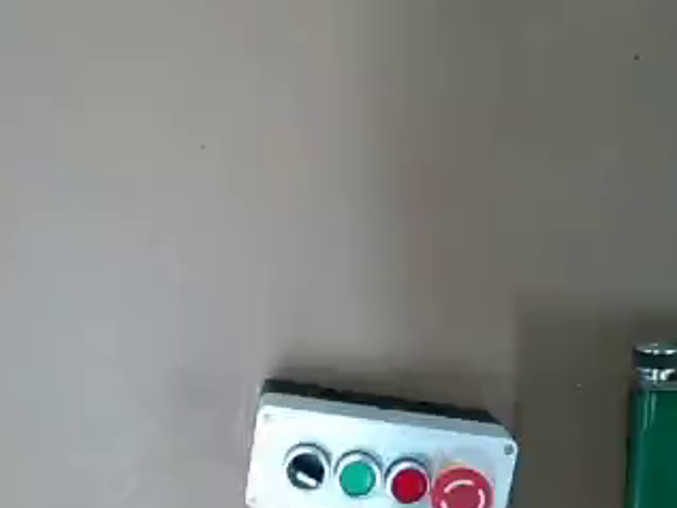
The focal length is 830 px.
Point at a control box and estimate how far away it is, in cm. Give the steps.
Position in the image: (421, 468)
Opposite edges: (252, 442), (512, 479)
Size in pixels = sqrt((512 - 252)^2 + (479 - 442)^2) = 263 px
Physical size ≈ 17.1 cm
Distance = focal length * physical size / size in pixels = 830 * 17.1 / 263 = 54.0 cm
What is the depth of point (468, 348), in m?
0.592
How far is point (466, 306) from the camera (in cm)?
58.7
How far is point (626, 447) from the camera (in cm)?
60.5
